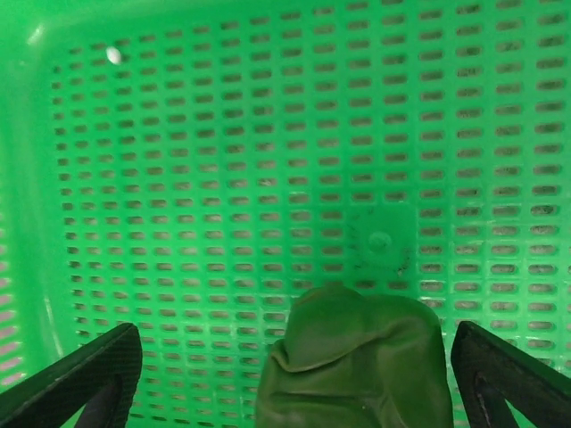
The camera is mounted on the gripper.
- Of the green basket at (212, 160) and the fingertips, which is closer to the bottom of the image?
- The fingertips are nearer the bottom of the image than the green basket at (212, 160).
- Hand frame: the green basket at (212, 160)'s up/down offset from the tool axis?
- About 3.2 centimetres up.
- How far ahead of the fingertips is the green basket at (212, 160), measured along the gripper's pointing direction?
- Roughly 6.1 centimetres.
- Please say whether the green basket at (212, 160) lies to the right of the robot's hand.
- no
